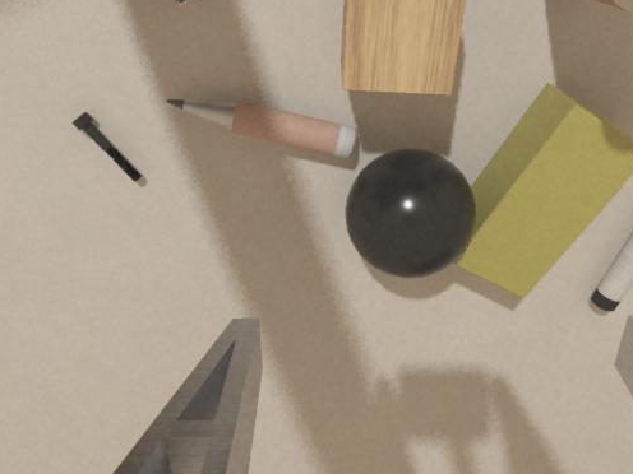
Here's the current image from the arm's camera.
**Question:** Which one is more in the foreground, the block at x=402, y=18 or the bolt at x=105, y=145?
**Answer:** block

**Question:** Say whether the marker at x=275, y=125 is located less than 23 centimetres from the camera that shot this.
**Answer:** No.

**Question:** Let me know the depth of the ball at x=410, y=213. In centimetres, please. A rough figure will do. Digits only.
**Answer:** 26

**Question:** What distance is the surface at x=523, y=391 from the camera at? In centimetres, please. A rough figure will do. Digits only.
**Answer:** 40

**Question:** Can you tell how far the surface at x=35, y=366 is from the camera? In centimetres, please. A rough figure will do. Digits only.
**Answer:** 40

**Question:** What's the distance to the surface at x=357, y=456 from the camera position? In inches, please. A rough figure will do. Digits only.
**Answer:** 17

